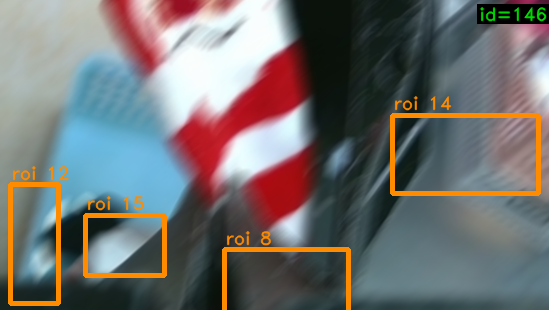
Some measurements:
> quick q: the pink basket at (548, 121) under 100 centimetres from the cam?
Yep
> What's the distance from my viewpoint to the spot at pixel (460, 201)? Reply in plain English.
The camera is 76.1 centimetres from the spot at pixel (460, 201).
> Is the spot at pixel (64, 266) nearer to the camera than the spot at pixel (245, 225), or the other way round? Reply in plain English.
The spot at pixel (245, 225) is nearer the lens.
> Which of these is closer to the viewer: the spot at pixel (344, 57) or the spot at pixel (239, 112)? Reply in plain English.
The spot at pixel (239, 112) is closest.
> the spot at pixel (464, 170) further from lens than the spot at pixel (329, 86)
Yep
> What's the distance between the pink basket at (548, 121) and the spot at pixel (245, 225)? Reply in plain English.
Estimated: 68.7 centimetres.
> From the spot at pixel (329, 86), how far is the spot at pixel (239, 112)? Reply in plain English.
The distance is about 6.5 centimetres.
